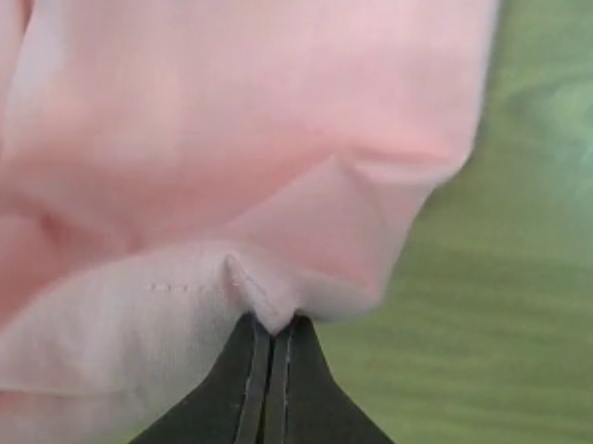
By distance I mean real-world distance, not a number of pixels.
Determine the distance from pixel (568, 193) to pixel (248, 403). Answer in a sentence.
Pixel (568, 193) and pixel (248, 403) sit about 137 mm from each other.
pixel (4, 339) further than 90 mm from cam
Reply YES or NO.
YES
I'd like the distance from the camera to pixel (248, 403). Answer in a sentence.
The distance from the camera to pixel (248, 403) comes out to 100 mm.
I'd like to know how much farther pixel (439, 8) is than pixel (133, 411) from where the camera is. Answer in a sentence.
With pixel (133, 411) set to zero depth, pixel (439, 8) sits at 33 mm.
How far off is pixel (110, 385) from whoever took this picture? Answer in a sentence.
From where the picture was taken, pixel (110, 385) is about 157 mm away.
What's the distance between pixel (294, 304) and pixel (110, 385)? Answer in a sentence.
The distance separating pixel (294, 304) and pixel (110, 385) is roughly 41 mm.
